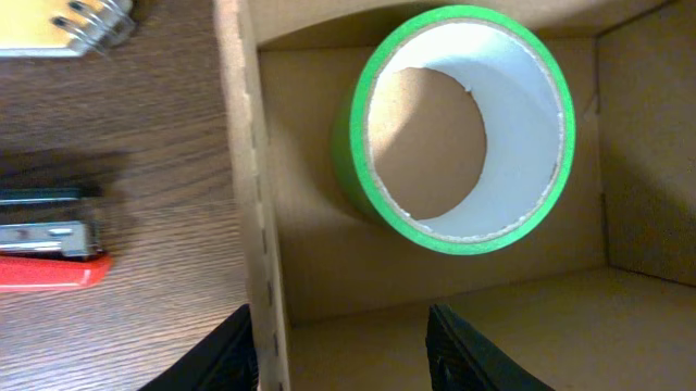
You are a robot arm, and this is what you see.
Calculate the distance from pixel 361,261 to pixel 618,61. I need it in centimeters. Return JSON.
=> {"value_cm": 16.9}
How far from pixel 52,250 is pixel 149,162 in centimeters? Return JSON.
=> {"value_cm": 4.9}
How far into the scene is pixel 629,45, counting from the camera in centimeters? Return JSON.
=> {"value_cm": 17.6}
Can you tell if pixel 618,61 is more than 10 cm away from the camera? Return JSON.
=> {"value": true}
